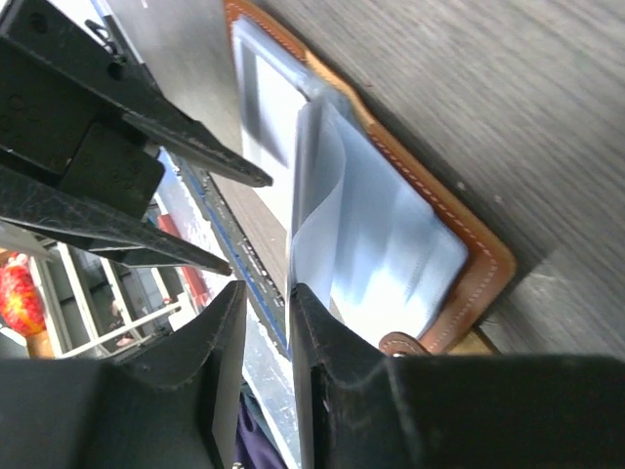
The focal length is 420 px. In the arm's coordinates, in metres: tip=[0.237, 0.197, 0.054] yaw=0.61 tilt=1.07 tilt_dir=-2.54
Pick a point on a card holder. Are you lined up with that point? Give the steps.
Card holder: pixel (487, 271)
Where the gripper would land if lowered vertically: (339, 257)
Offset right in the picture ≈ 0.045 m
Offset up in the picture ≈ 0.042 m (measured parallel to the ground, though from here the point appears below the landing spot)
Picture right, in the arm's axes = (cos(yaw), sin(yaw)) = (cos(0.61), sin(0.61)) = (0.820, 0.573)
Picture up, in the arm's axes = (-sin(yaw), cos(yaw)) = (-0.573, 0.820)
Move = offset right × picture right + offset up × picture up = 0.045 × (0.820, 0.573) + 0.042 × (-0.573, 0.820) = (0.013, 0.060) m
Goal = tip + move = (0.237, 0.197) + (0.013, 0.060) = (0.250, 0.257) m
Distance to move = √(0.013² + 0.060²) = 0.061 m
Lined up (within 0.02 m)? 0.061 ≥ 0.02, so no
